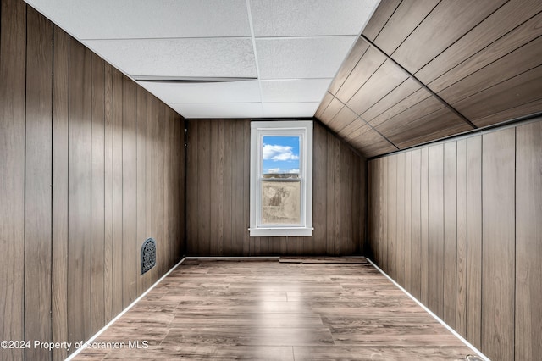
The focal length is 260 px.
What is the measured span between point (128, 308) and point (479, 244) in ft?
9.44

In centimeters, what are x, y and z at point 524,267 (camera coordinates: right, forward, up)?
(143, 148, -49)

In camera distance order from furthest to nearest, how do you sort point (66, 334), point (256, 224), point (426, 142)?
point (256, 224) > point (426, 142) > point (66, 334)

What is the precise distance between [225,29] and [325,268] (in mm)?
2926

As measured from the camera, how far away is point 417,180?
261cm

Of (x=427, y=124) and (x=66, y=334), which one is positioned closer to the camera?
(x=66, y=334)

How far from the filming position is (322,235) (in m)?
3.92

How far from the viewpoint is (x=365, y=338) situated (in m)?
1.97

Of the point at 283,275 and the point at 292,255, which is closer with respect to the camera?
the point at 283,275

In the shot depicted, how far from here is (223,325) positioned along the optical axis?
2119 mm

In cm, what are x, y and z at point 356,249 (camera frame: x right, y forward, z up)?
(128, 392, -103)

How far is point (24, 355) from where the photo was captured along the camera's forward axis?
141 centimetres

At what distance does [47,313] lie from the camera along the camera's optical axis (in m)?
1.55

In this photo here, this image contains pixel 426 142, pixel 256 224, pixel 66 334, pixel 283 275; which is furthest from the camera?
pixel 256 224

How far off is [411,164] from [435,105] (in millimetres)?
991

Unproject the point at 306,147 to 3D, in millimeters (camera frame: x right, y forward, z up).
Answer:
(524, 3912, 498)

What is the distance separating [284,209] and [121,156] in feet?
7.80

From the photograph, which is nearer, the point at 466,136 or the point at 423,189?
the point at 466,136

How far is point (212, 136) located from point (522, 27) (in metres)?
3.42

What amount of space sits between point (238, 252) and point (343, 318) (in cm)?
201

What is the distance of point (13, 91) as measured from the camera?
134cm

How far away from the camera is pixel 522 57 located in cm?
116

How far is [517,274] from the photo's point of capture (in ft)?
4.98
